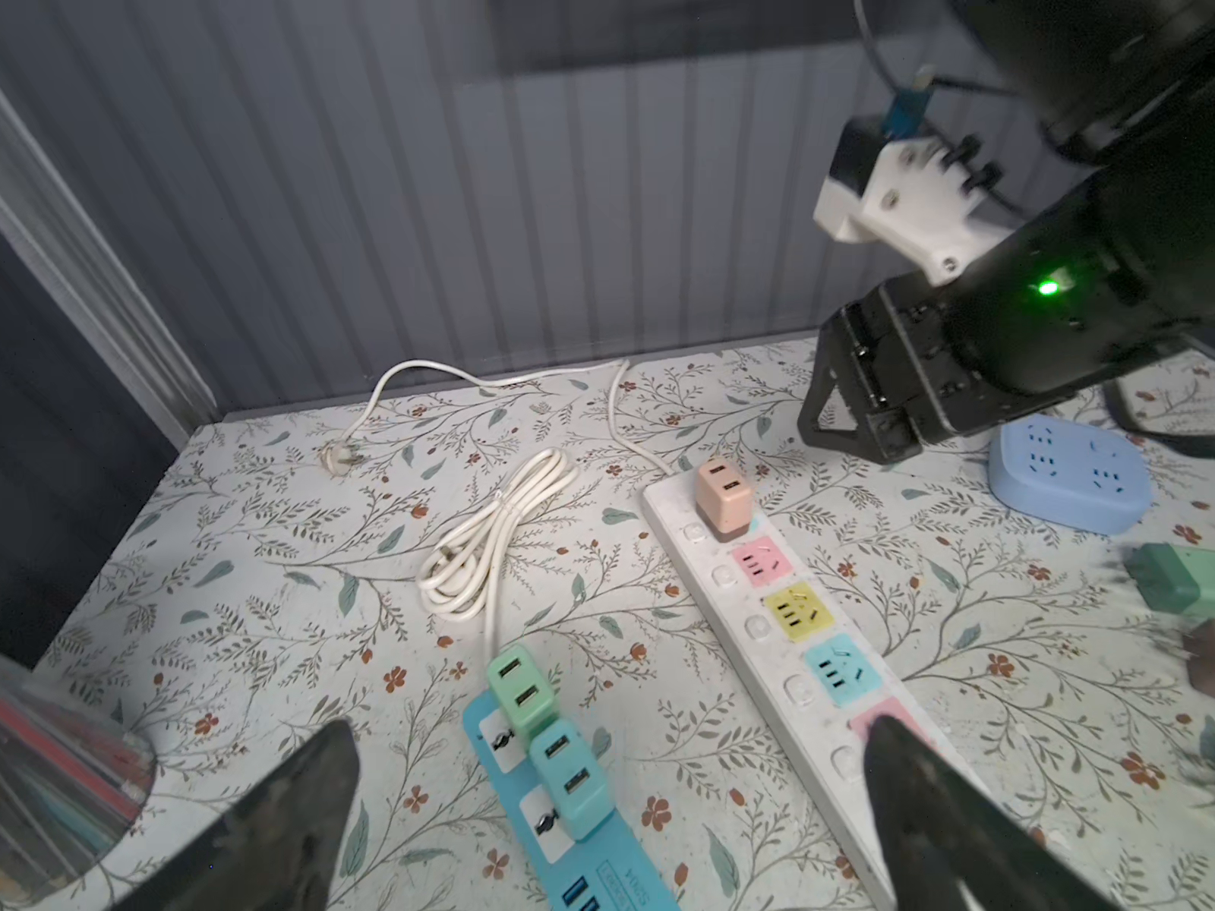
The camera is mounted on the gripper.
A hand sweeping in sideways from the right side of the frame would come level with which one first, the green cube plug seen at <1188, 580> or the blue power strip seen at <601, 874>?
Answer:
The green cube plug.
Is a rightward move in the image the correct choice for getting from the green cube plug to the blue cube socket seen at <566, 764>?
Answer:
No.
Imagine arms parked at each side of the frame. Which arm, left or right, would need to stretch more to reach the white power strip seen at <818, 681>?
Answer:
Left.
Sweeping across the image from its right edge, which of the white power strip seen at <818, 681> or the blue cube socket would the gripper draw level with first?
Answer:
The white power strip.
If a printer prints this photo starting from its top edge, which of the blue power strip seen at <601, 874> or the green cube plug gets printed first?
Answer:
The green cube plug.
